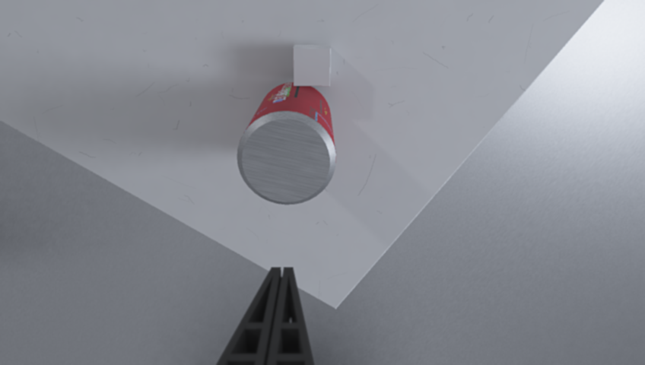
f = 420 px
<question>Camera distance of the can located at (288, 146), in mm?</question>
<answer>274 mm</answer>
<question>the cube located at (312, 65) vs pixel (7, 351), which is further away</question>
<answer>Pixel (7, 351)</answer>
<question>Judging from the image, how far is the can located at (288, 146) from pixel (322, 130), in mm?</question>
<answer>24 mm</answer>
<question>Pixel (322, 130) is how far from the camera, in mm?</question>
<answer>273 mm</answer>
